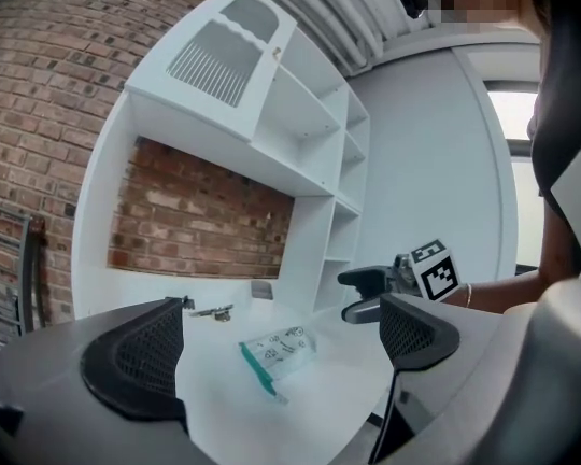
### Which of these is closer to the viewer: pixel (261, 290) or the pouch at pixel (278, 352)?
The closer one is the pouch at pixel (278, 352).

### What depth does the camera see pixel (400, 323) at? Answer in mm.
The camera is 85 mm from pixel (400, 323).

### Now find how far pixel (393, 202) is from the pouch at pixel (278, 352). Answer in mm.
It comes to 905 mm.

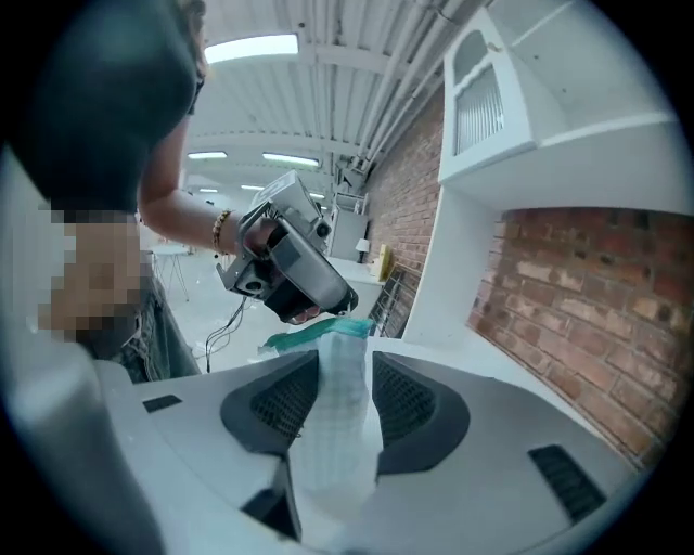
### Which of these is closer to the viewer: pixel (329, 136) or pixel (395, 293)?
The closer one is pixel (395, 293).

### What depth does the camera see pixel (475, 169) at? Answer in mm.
The camera is 272 mm from pixel (475, 169).

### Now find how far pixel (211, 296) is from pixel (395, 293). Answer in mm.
It comes to 2486 mm.

